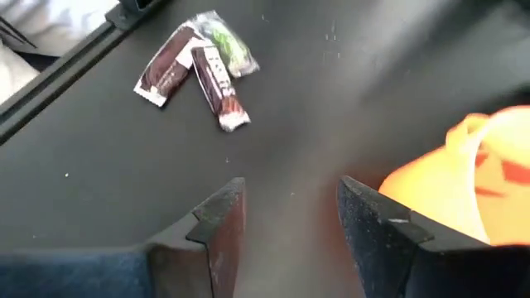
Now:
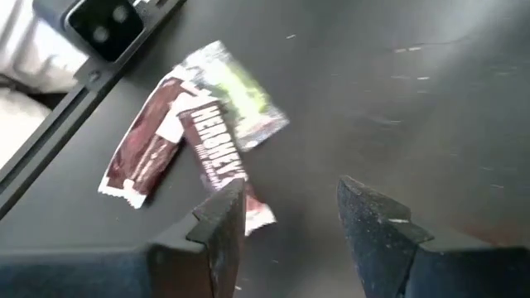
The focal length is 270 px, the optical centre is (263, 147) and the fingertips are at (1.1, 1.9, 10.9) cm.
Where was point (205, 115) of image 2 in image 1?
[210, 52]
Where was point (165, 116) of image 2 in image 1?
[182, 49]
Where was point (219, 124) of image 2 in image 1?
[218, 59]
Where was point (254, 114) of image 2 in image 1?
[240, 58]
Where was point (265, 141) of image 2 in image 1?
[245, 76]
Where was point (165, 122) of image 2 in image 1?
[182, 52]
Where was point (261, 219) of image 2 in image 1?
[242, 119]
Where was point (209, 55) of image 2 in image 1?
[211, 17]
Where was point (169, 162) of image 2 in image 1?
[179, 82]
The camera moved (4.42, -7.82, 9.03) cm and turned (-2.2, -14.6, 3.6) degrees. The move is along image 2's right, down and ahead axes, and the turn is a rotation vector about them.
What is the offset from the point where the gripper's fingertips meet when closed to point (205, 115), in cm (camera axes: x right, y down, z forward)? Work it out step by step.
Match in image 1: (210, 52)
Lens distortion: small
With the camera's turn undone = (210, 52) rotated by (2.2, 14.6, -3.6) degrees = (273, 44)
Shift in y = 44 - 115 = -71 px
Pixels from centre = 44 - 147 = -103 px
Depth = (focal length * move down - pixels from centre * move ahead) / shift = (270 * (-7.82) - (-103) * 9.03) / (-71) = (-2111.4 - (-930.09)) / (-71) = -1181.31 / (-71) = 16.6 cm
Right of the camera = (x - centre x) * depth / focal length = (205 - 263) * 16.6 / 270 = -3.6 cm
Down from the camera = (y - centre y) * depth / focal length = (115 - 147) * 16.6 / 270 = -2.0 cm
Offset = (right, down, depth) - fingertips = (-3.6, -2.0, 16.6) - (1.1, 1.9, 10.9) = (-4.7, -3.9, 5.7) cm
Would the fingertips close on that exact spot? no
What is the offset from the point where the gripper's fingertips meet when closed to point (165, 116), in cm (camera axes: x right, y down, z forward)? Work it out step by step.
Match in image 1: (182, 49)
Lens distortion: small
With the camera's turn undone = (182, 49) rotated by (2.2, 14.6, -3.6) degrees = (246, 45)
Shift in x = 246 - 165 = 81 px
Pixels from centre = 246 - 263 = -17 px
Depth = (focal length * move right - pixels from centre * move ahead) / shift = (270 * 4.42 - (-17) * 9.03) / 81 = (1193.4 - (-153.51)) / 81 = 1346.91 / 81 = 16.6 cm
Right of the camera = (x - centre x) * depth / focal length = (165 - 263) * 16.6 / 270 = -6.0 cm
Down from the camera = (y - centre y) * depth / focal length = (116 - 147) * 16.6 / 270 = -1.9 cm
Offset = (right, down, depth) - fingertips = (-6.0, -1.9, 16.6) - (1.1, 1.9, 10.9) = (-7.1, -3.8, 5.7) cm
Would the fingertips close on that exact spot? no
